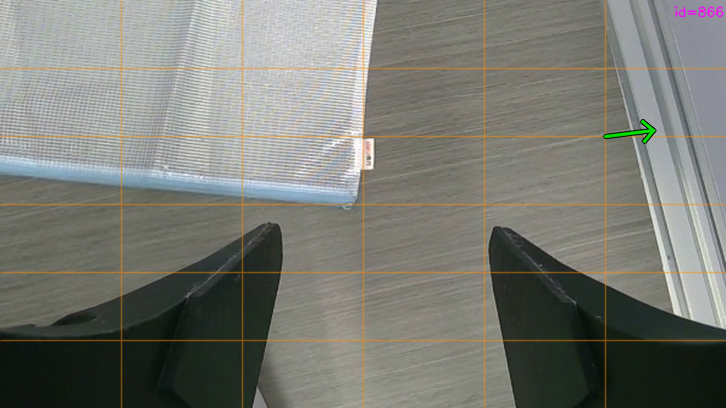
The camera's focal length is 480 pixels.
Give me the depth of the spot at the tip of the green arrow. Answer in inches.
16.9 inches

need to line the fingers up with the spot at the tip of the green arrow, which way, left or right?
Right

